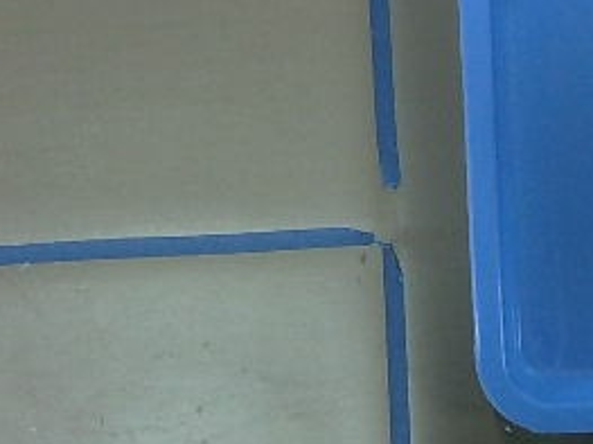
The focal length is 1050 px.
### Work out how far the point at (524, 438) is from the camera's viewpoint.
Roughly 52.5 cm.

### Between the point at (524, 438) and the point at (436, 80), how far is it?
Roughly 18.8 cm.

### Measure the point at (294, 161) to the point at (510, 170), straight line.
Roughly 11.0 cm.

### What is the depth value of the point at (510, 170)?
Roughly 52.2 cm.

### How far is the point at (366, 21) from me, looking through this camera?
Roughly 53.0 cm.

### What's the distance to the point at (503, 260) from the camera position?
Roughly 49.7 cm.

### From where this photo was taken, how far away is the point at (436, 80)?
Roughly 52.7 cm.

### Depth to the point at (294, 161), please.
Roughly 53.5 cm.

